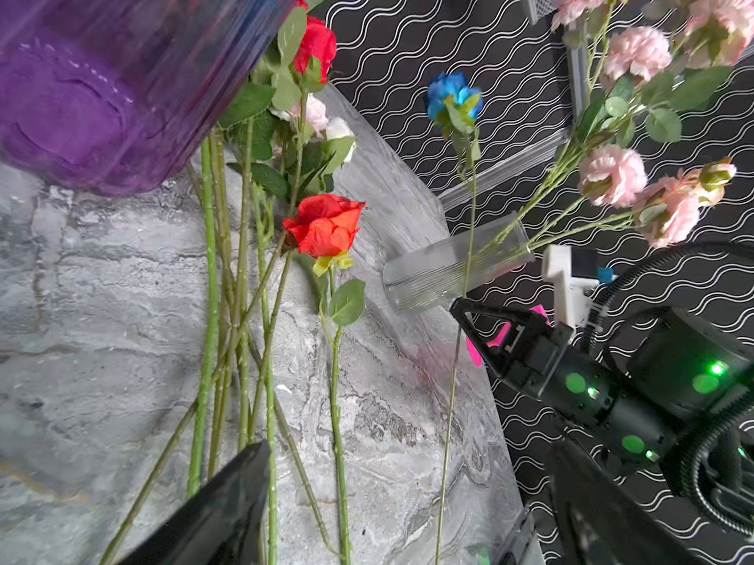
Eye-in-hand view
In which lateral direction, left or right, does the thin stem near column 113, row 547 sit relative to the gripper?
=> left
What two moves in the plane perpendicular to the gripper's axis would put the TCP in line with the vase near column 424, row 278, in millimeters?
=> right by 22, then down by 121
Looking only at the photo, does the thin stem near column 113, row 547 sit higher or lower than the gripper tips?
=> Lower.
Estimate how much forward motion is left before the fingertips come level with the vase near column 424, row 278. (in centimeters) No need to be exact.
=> 35
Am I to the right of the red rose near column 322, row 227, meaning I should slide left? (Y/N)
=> Y.
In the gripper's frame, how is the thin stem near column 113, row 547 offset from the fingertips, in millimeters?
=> left by 138, then down by 88, then forward by 24
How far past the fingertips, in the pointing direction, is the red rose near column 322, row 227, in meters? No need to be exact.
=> 0.21
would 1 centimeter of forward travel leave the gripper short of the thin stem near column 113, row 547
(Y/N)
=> Y.
